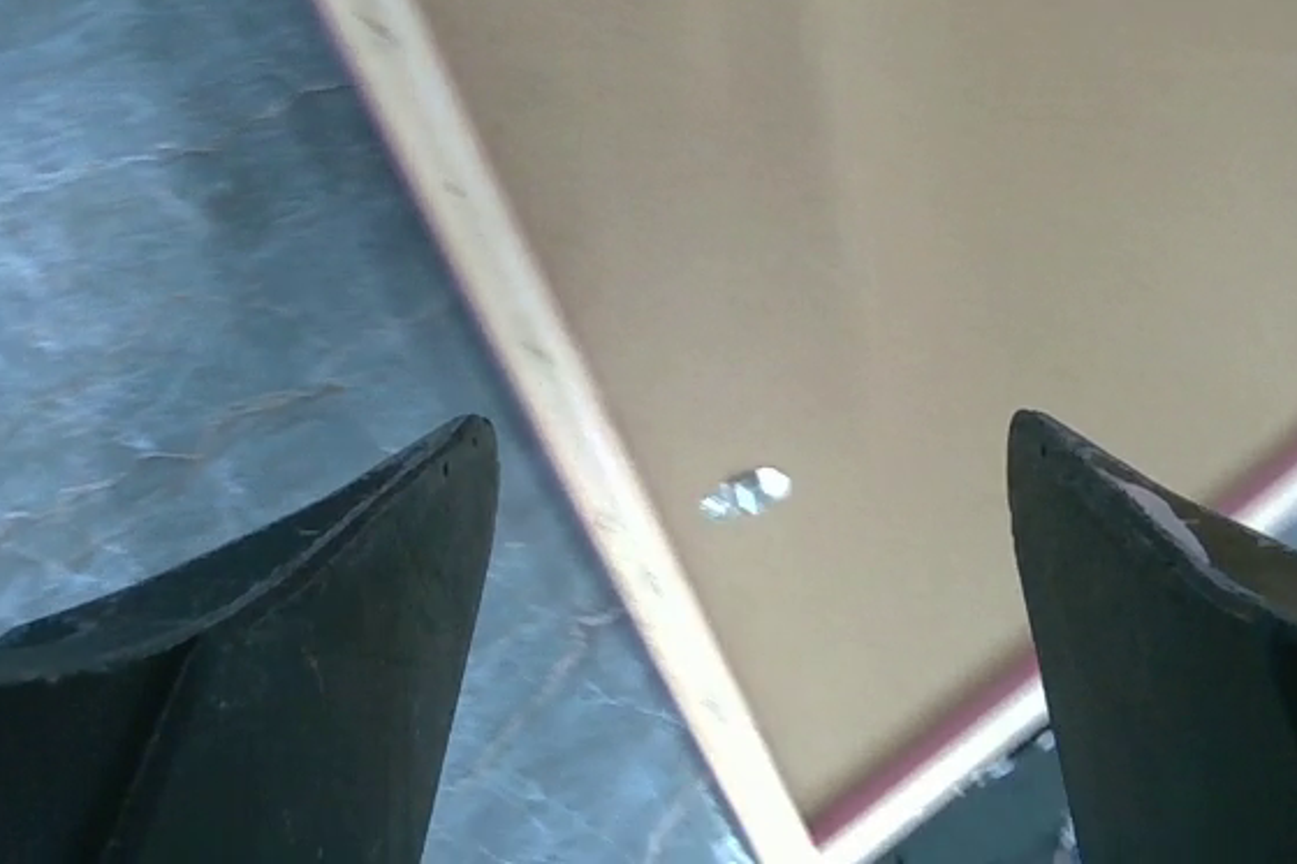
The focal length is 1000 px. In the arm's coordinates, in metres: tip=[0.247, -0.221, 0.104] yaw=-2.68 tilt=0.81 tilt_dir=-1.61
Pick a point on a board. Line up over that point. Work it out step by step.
Board: pixel (885, 59)
Spot straight below the gripper: (568, 321)
Gap right in the picture ≈ 0.084 m
Gap up in the picture ≈ 0.061 m
Picture right, in the arm's axes = (cos(yaw), sin(yaw)) = (cos(-2.68), sin(-2.68)) = (-0.895, -0.445)
Picture up, in the arm's axes = (-sin(yaw), cos(yaw)) = (0.445, -0.895)
Move = gap right * picture right + gap up * picture up = 0.084 * (-0.895, -0.445) + 0.061 * (0.445, -0.895) = (-0.048, -0.092) m
Target = tip + move = (0.247, -0.221) + (-0.048, -0.092) = (0.199, -0.313) m
Length of the move = sqrt((-0.048)^2 + (-0.092)^2) = 0.104 m
Lined up before the move (within 0.02 m)? 0.104 >= 0.02, so no
